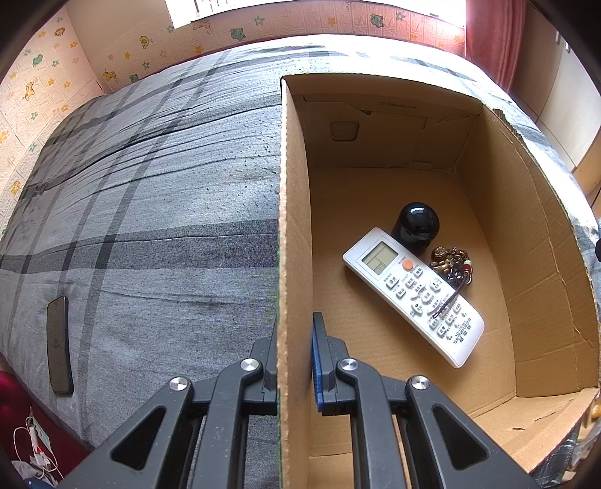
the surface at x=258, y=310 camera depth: 19.2 centimetres
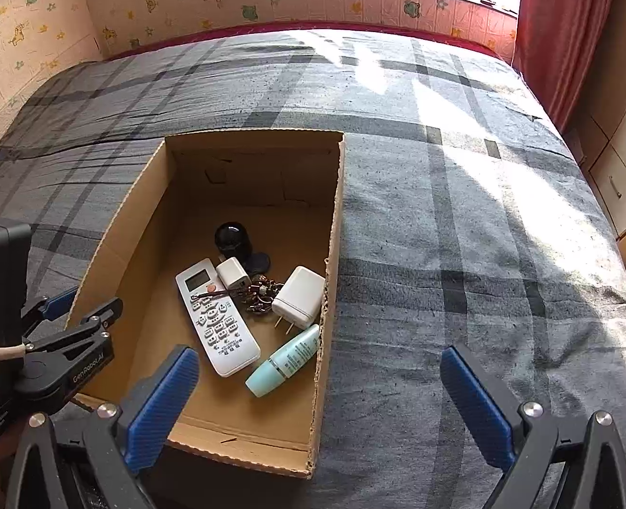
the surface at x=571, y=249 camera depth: 31.3 centimetres
